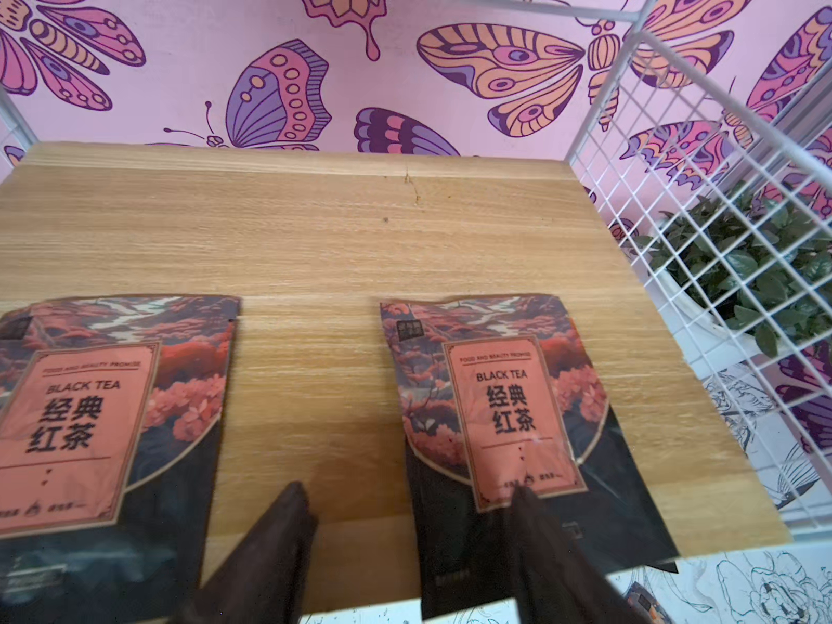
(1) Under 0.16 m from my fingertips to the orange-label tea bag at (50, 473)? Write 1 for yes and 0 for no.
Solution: 1
